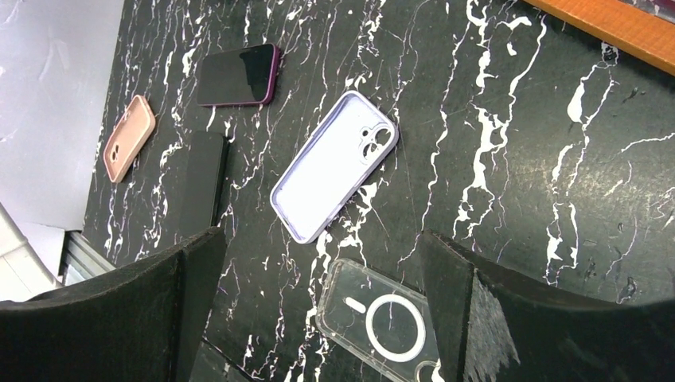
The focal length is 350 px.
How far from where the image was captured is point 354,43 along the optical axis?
0.344 metres

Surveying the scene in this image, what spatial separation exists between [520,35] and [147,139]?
542 mm

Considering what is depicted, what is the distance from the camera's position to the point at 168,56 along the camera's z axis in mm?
542

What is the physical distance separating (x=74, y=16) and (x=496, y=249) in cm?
79.1

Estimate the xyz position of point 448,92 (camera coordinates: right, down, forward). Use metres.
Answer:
(0.092, -0.085, 0.288)

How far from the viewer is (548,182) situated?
0.243 m

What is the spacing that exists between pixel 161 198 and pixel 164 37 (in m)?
0.262

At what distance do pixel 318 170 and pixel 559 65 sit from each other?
0.721 ft

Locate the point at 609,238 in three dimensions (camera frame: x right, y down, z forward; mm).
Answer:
(176, 28, 221)

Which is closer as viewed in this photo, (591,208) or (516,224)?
(591,208)

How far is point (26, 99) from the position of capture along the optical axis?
60.2 centimetres

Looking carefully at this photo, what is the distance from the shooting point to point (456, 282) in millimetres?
104

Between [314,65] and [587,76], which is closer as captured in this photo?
[587,76]

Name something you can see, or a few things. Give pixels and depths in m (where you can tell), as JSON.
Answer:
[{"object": "black phone", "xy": [202, 187], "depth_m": 0.458}, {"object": "purple case", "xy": [334, 163], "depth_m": 0.343}, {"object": "clear case", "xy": [382, 319]}, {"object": "pink case", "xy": [128, 136], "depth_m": 0.585}]

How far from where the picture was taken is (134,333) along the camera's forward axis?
8.2cm

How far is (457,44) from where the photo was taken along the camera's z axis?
0.938ft

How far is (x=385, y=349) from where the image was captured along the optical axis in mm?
302

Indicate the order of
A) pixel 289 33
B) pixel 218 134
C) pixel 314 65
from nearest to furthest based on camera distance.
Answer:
pixel 314 65, pixel 289 33, pixel 218 134
